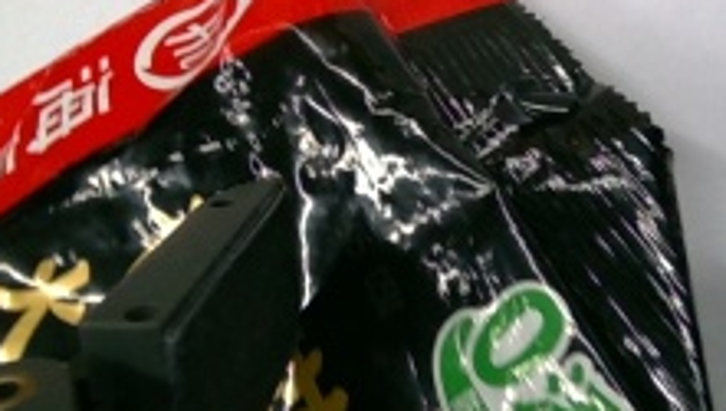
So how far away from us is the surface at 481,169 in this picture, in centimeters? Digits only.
8.0

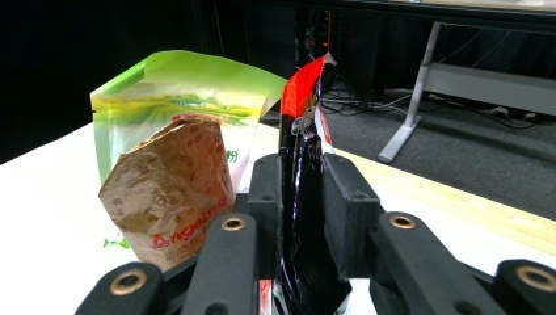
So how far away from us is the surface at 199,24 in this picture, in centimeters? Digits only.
128.8

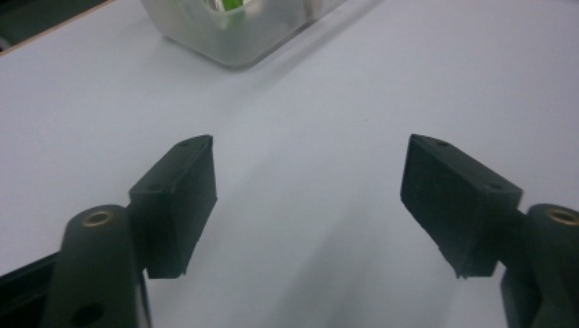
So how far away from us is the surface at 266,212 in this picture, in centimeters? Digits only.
16.3

